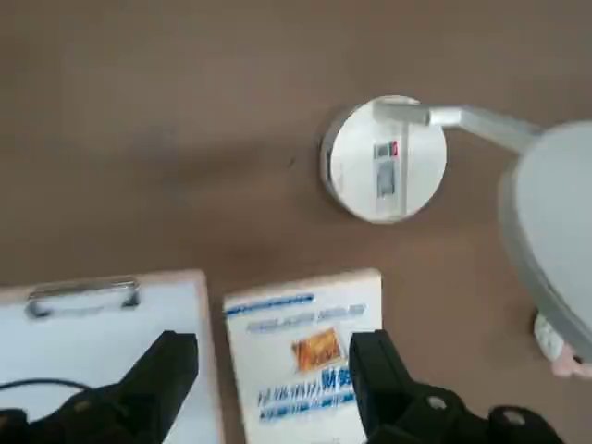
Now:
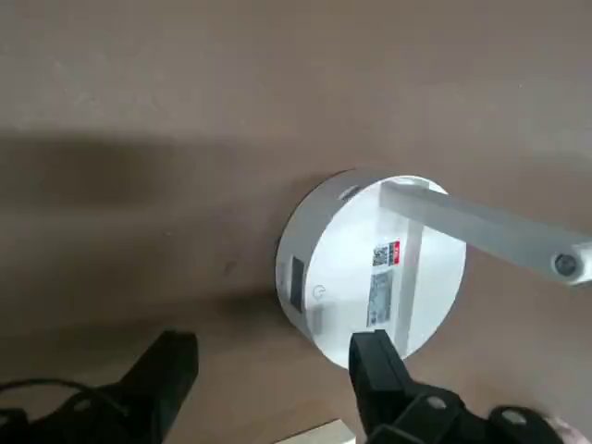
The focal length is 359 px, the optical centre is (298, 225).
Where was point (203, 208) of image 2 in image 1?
[274, 126]
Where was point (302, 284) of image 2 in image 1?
[329, 163]
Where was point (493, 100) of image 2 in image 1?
[479, 38]
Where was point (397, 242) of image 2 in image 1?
[395, 142]
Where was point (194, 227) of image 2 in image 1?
[271, 137]
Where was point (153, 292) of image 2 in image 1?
[251, 173]
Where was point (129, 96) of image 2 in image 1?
[235, 69]
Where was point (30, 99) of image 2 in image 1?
[193, 76]
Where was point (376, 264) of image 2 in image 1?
[379, 154]
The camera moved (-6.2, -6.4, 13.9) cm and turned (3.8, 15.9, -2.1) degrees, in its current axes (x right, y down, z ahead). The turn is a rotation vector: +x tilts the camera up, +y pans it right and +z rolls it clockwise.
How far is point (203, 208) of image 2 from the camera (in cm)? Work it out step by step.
Match in image 1: (274, 126)
Lens distortion: small
Corrected for the turn = (274, 126) rotated by (-3.8, -15.9, 2.1) degrees = (174, 144)
Parallax in y = 144 − 208 = -64 px
Pixels from centre = 144 − 225 = -81 px
Depth = (focal length × move down − pixels from centre × move ahead) / parallax = (359 × (-6.4) − (-81) × 13.9) / (-64) = (-2297.6 − (-1125.9)) / (-64) = -1171.7 / (-64) = 18.3 cm
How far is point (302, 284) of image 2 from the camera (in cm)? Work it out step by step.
Match in image 1: (329, 163)
Lens distortion: small
Corrected for the turn = (329, 163) rotated by (-3.8, -15.9, 2.1) degrees = (230, 186)
Parallax in y = 186 − 284 = -98 px
Pixels from centre = 186 − 225 = -39 px
Depth = (focal length × move down − pixels from centre × move ahead) / parallax = (359 × (-6.4) − (-39) × 13.9) / (-98) = (-2297.6 − (-542.1)) / (-98) = -1755.5 / (-98) = 17.9 cm
